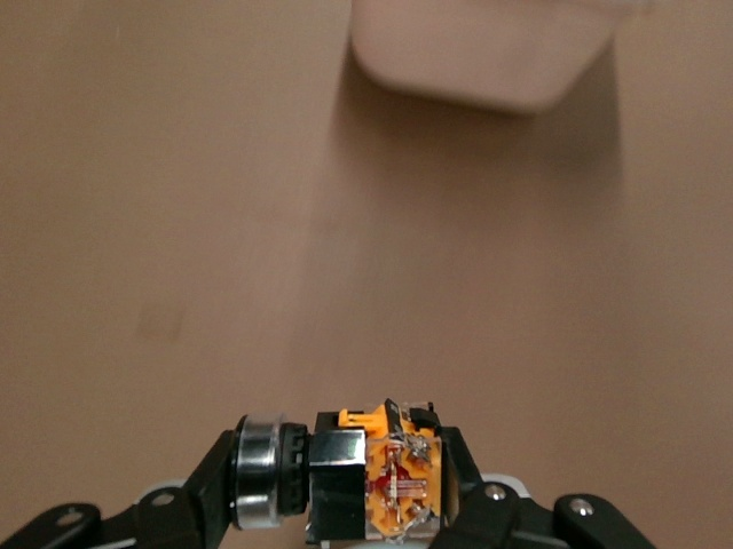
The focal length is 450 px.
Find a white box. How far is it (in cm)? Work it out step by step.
Location: (493, 52)
Opposite edges: (355, 56), (597, 56)
Span in pixels = 597 − 355 = 242 px
Physical span ≈ 18.2 cm
Depth = focal length × physical span ÷ span in pixels = 450 × 18.2 ÷ 242 = 33.8 cm
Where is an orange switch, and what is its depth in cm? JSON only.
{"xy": [378, 482], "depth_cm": 13.2}
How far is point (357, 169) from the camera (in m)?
0.357
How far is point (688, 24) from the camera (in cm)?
45.8
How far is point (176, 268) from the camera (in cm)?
31.4
